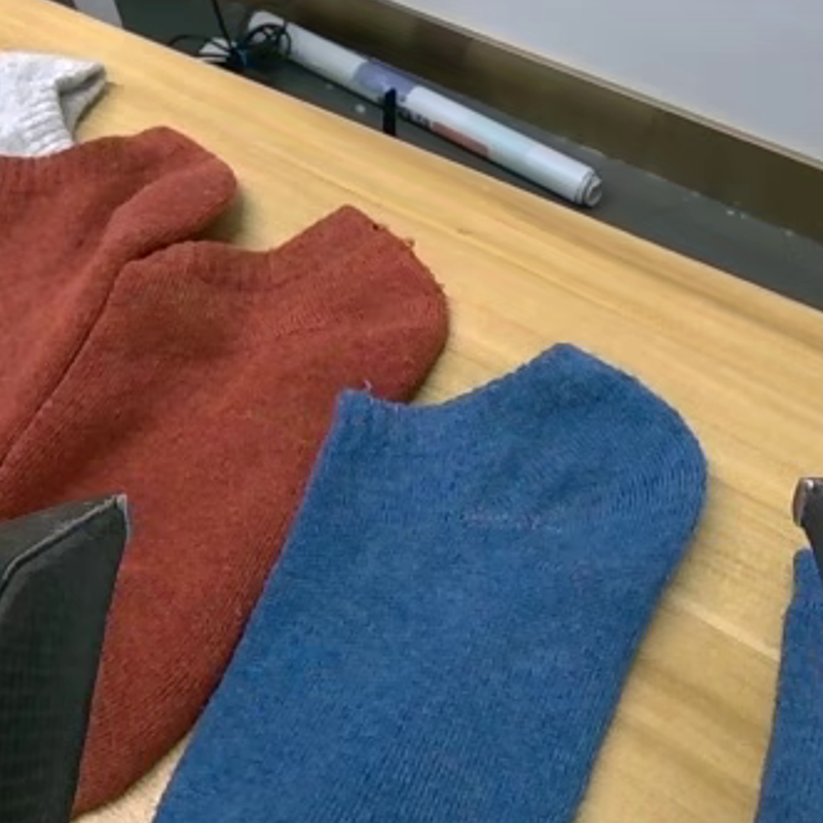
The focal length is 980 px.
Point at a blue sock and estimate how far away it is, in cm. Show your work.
Position in the image: (374, 791)
Endpoints: (246, 631), (589, 765)
Apparent size = √((589 - 246)² + (765 - 631)²) = 368 px
Real size ≈ 8.0 cm
Depth = focal length · real size / apparent size = 980 · 8.0 / 368 = 21.3 cm
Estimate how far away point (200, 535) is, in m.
0.233
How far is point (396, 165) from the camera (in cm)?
31.7
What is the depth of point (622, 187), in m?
1.113
